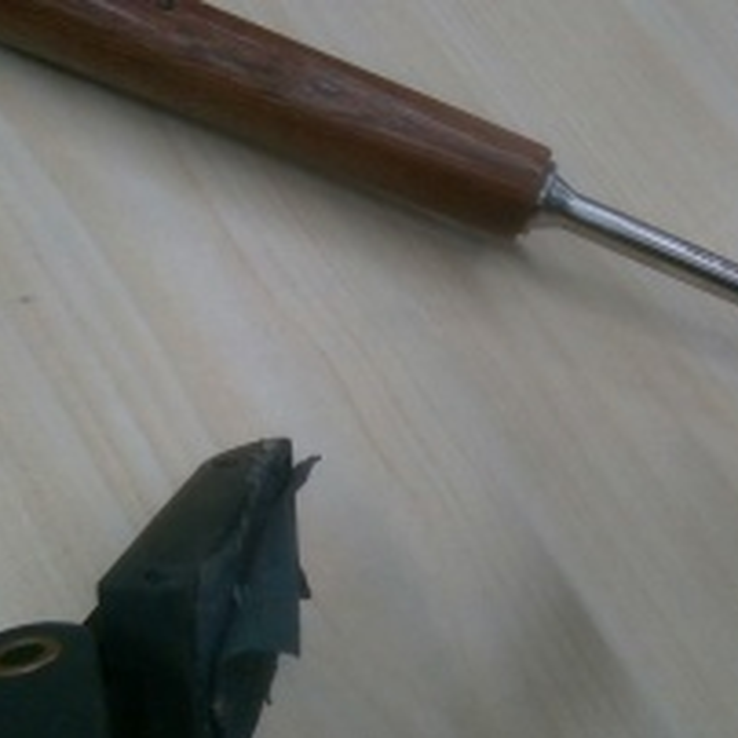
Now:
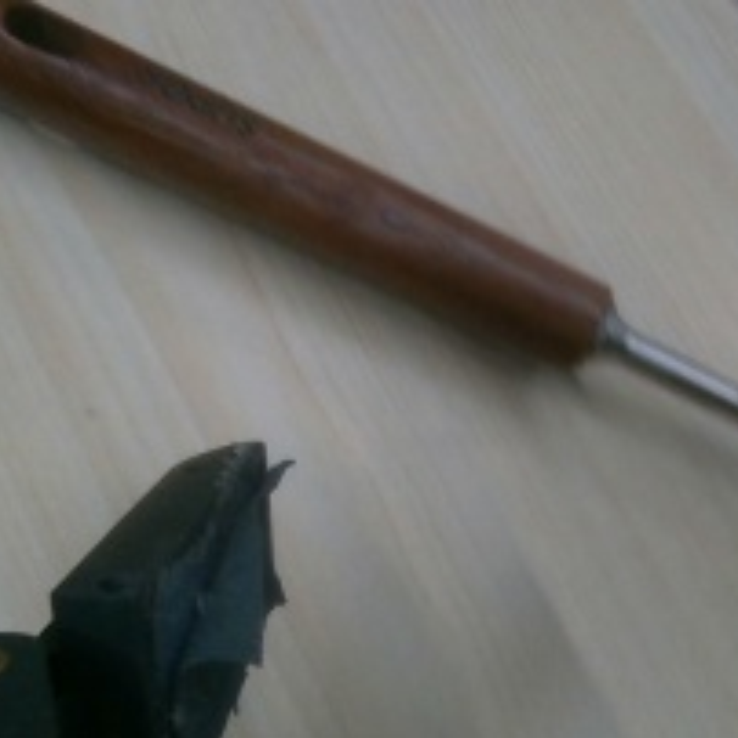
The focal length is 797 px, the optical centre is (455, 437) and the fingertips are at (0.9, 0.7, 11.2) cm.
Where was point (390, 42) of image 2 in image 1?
out of view
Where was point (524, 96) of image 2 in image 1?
out of view
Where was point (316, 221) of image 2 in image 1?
[245, 94]
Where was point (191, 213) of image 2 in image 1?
[117, 103]
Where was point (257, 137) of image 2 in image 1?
[174, 10]
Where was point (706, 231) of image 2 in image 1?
[639, 110]
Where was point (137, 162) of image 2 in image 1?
[54, 49]
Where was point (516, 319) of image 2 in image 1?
[456, 186]
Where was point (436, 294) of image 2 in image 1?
[373, 169]
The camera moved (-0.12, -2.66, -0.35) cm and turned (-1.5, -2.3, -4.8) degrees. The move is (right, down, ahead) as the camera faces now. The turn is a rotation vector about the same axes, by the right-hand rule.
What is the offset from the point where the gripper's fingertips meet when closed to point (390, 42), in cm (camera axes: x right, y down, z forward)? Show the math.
In image 1: out of view, so can't triangulate
Depth ≈ 17.0 cm
Right of the camera = (x − centre x) × depth / focal length = (390 − 455) × 17.0 / 797 = -1.4 cm
Down from the camera = (y − centre y) × depth / focal length = (42 − 437) × 17.0 / 797 = -8.4 cm
From the fingertips = (right, down, depth) − fingertips = (-1.4, -8.4, 17.0) − (0.9, 0.7, 11.2) = (-2.3, -9.1, 5.8) cm
Between the fingers? no
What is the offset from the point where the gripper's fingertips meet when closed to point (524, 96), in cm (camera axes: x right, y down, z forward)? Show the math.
In image 1: out of view, so can't triangulate
Depth ≈ 17.6 cm
Right of the camera = (x − centre x) × depth / focal length = (524 − 455) × 17.6 / 797 = 1.5 cm
Down from the camera = (y − centre y) × depth / focal length = (96 − 437) × 17.6 / 797 = -7.5 cm
From the fingertips = (right, down, depth) − fingertips = (1.5, -7.5, 17.6) − (0.9, 0.7, 11.2) = (0.6, -8.2, 6.4) cm
Between the fingers? no
